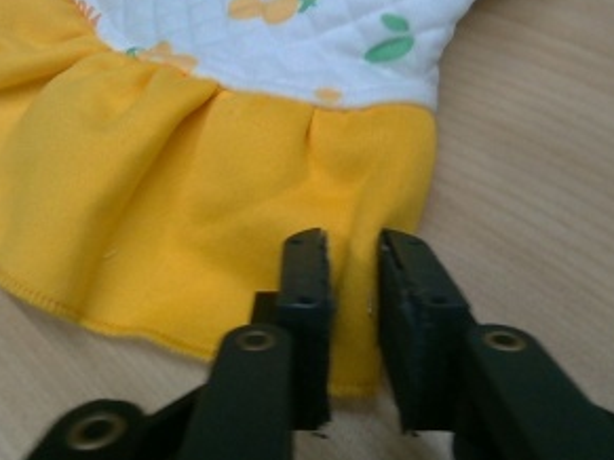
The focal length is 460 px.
Quick one: depth of point 28,26?
1) 85 mm 2) 45 mm 3) 160 mm
=> 3)
Give the depth of point 328,91 relative to the camera.
1) 310 mm 2) 200 mm 3) 129 mm
=> 3)
Point 574,144 and point 51,408: which is further from the camera?
1) point 51,408 2) point 574,144
=> 2)
What depth would a depth sensor at the camera report for point 410,157?
1) 108 mm 2) 221 mm
=> 1)
Estimate how far from the lens point 169,60 is.
1) 65 mm 2) 97 mm 3) 146 mm
=> 3)
Find the depth of point 138,224.
1) 75 mm 2) 116 mm 3) 48 mm
=> 2)
